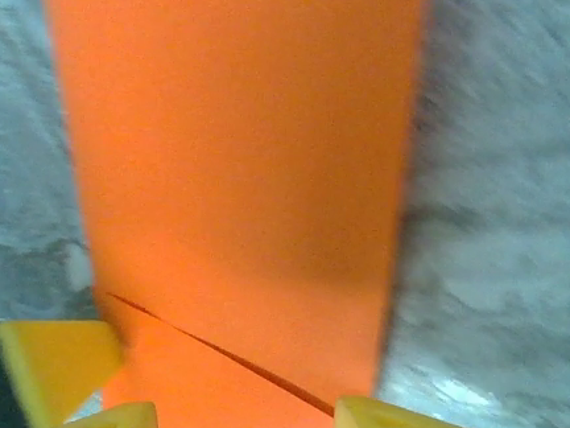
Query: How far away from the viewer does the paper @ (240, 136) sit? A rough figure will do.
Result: Roughly 11 cm.
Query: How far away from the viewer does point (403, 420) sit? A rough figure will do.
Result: Roughly 8 cm.
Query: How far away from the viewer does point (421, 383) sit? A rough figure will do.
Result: Roughly 11 cm.
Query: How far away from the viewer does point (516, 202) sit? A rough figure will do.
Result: Roughly 9 cm.
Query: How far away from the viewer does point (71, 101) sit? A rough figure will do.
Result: Roughly 15 cm.
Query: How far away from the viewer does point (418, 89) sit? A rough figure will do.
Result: Roughly 9 cm.
